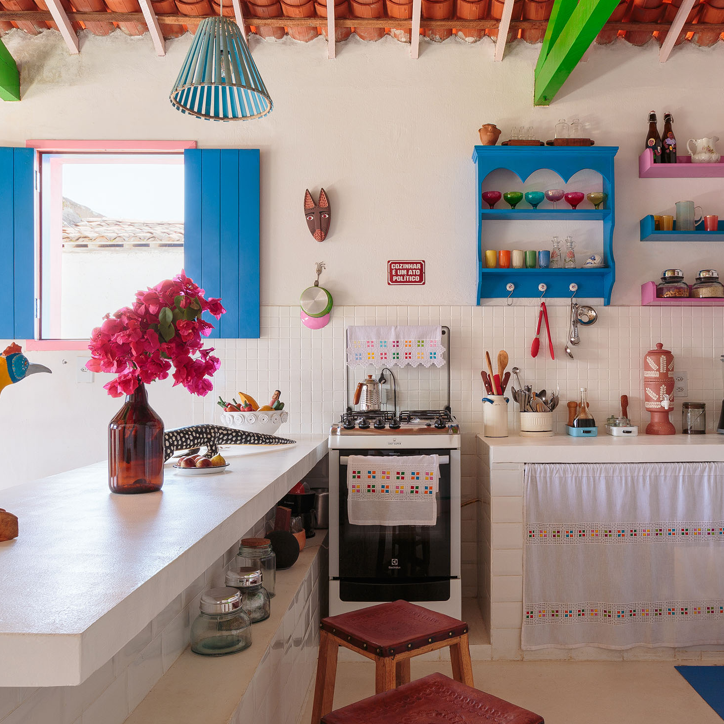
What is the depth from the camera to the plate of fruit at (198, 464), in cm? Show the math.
Edge pixels: (174, 467), (227, 464)
Physical size parallel to the image plane ≈ 16.2 cm
Size in pixels = √((227 − 174)² + (467 − 464)²) = 53 px
Focal length ≈ 710 px
Depth = focal length × physical size / size in pixels = 710 × 16.2 / 53 = 217.0 cm
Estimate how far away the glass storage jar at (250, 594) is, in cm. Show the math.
Edge pixels: (238, 567), (259, 622)
Physical size parallel to the image plane ≈ 16.2 cm
Size in pixels = √((259 − 238)² + (622 − 567)²) = 59 px
Depth = focal length × physical size / size in pixels = 710 × 16.2 / 59 = 194.9 cm
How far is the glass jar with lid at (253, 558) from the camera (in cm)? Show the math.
Edge pixels: (269, 539), (269, 594)
Physical size parallel to the image plane ≈ 16.5 cm
Size in pixels = 594 − 539 = 55 px
Depth = focal length × physical size / size in pixels = 710 × 16.5 / 55 = 213.0 cm
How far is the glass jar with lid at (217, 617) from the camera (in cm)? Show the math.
Edge pixels: (221, 587), (221, 655)
Physical size parallel to the image plane ≈ 17.2 cm
Size in pixels = 655 − 587 = 68 px
Depth = focal length × physical size / size in pixels = 710 × 17.2 / 68 = 179.6 cm
